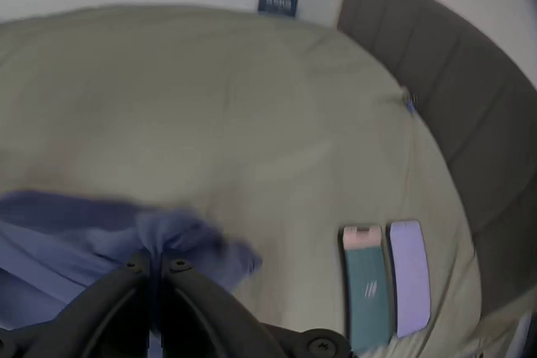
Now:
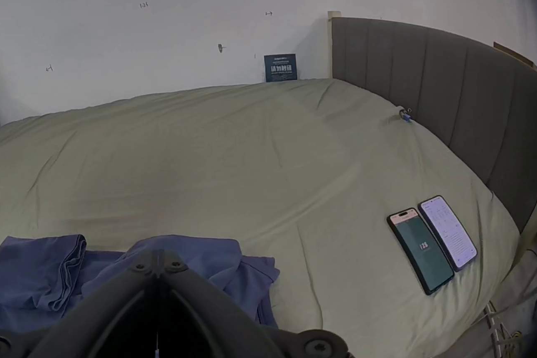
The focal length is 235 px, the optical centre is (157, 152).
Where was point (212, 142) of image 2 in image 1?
[152, 69]
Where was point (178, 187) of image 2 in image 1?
[86, 122]
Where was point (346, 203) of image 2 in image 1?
[291, 196]
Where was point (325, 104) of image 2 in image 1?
[315, 54]
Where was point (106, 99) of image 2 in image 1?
[73, 7]
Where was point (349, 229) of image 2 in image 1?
[278, 237]
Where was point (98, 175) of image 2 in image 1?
[17, 96]
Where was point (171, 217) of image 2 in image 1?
[62, 161]
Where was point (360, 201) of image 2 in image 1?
[312, 199]
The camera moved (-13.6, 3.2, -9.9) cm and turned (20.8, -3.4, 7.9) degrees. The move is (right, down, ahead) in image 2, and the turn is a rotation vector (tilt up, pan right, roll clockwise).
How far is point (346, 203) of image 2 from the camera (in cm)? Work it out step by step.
Match in image 1: (291, 196)
Lens distortion: too large to triangulate
Depth by eye ≈ 32.7 cm
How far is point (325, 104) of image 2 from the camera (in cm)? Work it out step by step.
Match in image 1: (315, 54)
Lens distortion: too large to triangulate
Depth by eye ≈ 65.0 cm
